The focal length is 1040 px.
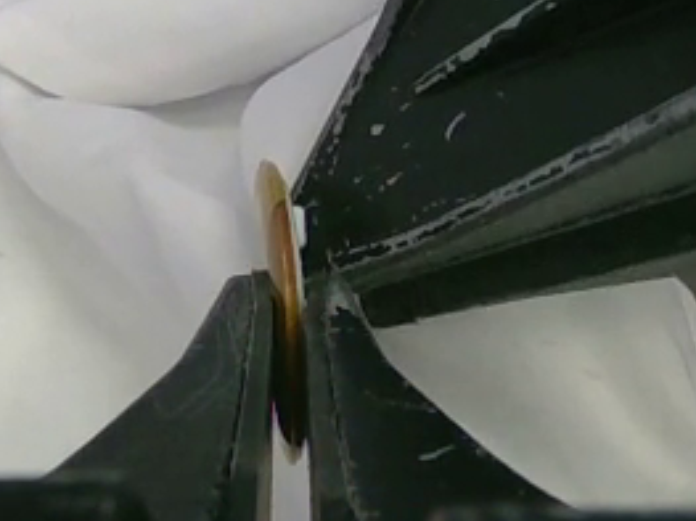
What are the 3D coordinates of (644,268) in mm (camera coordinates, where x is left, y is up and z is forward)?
(-44, -1, 158)

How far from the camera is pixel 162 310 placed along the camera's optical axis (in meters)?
0.25

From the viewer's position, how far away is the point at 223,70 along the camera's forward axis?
294 mm

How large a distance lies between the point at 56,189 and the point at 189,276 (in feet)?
0.15

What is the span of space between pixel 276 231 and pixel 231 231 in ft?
0.38

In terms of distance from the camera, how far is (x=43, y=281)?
258mm

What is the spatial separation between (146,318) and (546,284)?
0.12 m

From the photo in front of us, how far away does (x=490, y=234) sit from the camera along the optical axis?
5.46 inches

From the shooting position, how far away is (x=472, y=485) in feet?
0.27

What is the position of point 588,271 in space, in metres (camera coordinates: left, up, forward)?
(-0.036, -0.001, 0.160)

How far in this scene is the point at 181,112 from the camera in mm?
289

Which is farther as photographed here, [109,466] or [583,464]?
[583,464]

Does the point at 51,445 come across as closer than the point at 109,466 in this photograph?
No

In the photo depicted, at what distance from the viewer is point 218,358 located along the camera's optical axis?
0.11 m

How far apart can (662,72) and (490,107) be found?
2.4 cm

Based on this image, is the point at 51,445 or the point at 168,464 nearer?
the point at 168,464

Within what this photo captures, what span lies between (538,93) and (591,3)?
0.045 feet

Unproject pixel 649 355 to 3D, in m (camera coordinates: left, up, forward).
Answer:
(-0.070, -0.022, 0.249)

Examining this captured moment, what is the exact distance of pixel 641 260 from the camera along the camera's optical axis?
0.507 feet

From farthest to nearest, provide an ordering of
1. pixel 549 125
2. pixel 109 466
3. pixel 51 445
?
pixel 51 445, pixel 549 125, pixel 109 466

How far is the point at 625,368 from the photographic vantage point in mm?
248

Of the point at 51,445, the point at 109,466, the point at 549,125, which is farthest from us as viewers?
the point at 51,445

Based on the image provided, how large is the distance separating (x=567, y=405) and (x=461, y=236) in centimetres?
11.7
